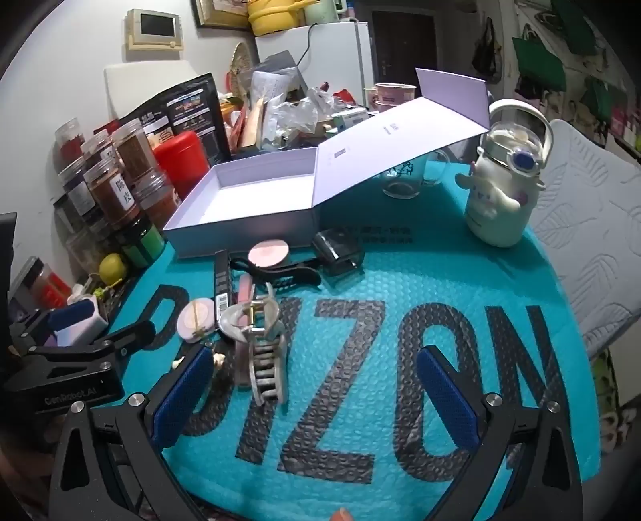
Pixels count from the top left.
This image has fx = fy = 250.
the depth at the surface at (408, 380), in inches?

7.3

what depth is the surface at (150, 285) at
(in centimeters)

31.5

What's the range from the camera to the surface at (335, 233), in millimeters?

273

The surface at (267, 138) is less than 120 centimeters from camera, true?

Yes.

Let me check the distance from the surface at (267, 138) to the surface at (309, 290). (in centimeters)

42.8

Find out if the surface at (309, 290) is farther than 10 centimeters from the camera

Yes.

